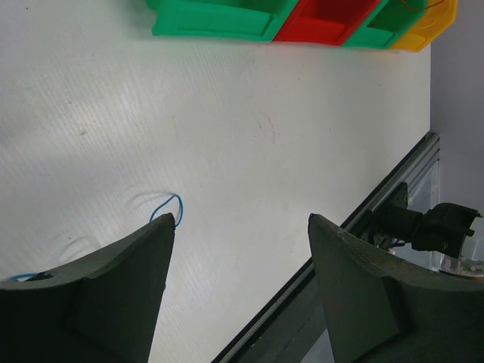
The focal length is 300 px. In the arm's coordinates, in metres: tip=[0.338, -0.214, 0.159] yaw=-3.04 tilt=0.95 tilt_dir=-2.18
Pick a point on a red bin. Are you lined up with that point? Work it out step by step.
Red bin: at (323, 22)
Spot straight below the gripper: (130, 179)
Error right in the image ≈ 0.193 m
Error up in the image ≈ 0.148 m
Image right, in the arm's axes = (cos(yaw), sin(yaw)) = (cos(-3.04), sin(-3.04)) = (-0.995, -0.101)
Image up, in the arm's axes = (-sin(yaw), cos(yaw)) = (0.101, -0.995)
Move = error right * image right + error up * image up = 0.193 * (-0.995, -0.101) + 0.148 * (0.101, -0.995) = (-0.177, -0.167) m
Goal = tip + move = (0.338, -0.214) + (-0.177, -0.167) = (0.161, -0.381) m
Length of the move = sqrt((-0.177)^2 + (-0.167)^2) = 0.243 m
Lined up (within 0.02 m)? 0.243 >= 0.02, so no
